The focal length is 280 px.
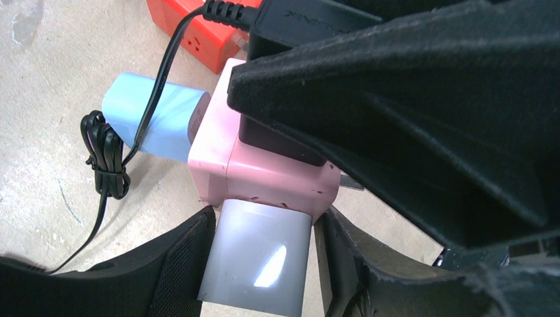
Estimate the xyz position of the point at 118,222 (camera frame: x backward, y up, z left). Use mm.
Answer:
(-199, -44, 118)

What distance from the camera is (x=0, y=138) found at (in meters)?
0.181

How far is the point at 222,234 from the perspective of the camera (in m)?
0.110

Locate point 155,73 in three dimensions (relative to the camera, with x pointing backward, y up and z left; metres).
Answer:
(-0.208, 0.064, 0.095)

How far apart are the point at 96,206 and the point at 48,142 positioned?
2.06 inches

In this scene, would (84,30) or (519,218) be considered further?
(84,30)

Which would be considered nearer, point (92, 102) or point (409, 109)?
point (409, 109)

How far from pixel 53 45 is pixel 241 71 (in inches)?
7.72

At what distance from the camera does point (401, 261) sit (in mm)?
77

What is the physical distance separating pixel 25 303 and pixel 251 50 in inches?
2.56

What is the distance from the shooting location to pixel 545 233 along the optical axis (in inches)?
2.40

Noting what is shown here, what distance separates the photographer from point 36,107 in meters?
0.187

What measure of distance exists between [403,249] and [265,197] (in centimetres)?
21.0

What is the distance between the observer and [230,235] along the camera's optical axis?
0.109m

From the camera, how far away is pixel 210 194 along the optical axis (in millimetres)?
117

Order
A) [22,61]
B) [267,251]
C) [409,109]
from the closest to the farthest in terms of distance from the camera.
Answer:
[409,109] < [267,251] < [22,61]

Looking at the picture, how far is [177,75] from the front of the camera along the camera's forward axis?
0.212 metres
